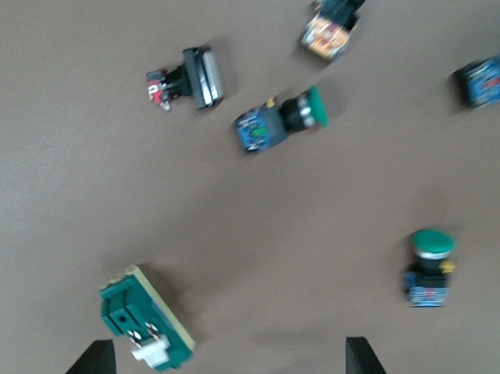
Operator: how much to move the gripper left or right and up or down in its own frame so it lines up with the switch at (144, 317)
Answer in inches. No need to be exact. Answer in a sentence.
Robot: The sideways and vertical offset from the gripper's axis to the switch at (144, 317) is 4 in left and 3 in down.
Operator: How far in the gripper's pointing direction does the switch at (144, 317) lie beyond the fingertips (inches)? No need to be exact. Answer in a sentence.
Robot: The forward offset of the switch at (144, 317) from the gripper's fingertips along the gripper's pointing direction is 9 in.
